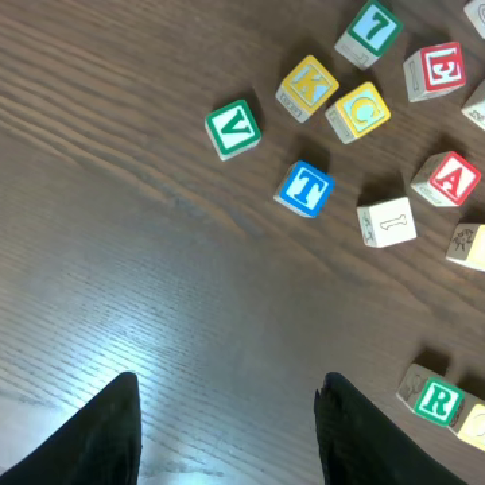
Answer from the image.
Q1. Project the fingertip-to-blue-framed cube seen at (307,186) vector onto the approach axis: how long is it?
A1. ~21.9 cm.

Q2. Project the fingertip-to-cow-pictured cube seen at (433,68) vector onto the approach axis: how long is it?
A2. ~25.3 cm.

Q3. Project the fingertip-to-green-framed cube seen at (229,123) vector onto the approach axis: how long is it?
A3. ~23.4 cm.

